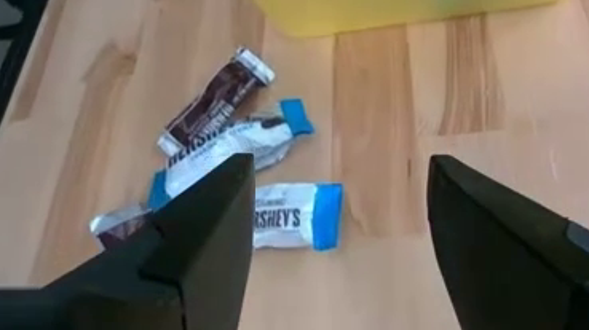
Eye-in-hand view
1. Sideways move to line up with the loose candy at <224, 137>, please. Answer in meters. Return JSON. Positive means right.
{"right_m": -0.051}
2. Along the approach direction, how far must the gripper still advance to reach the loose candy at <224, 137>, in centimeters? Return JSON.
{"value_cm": 14.7}
